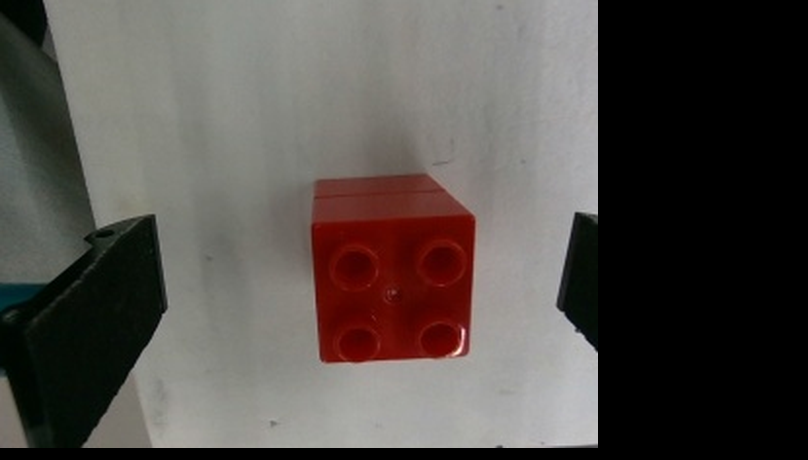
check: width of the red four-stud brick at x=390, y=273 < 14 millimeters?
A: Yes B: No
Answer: B
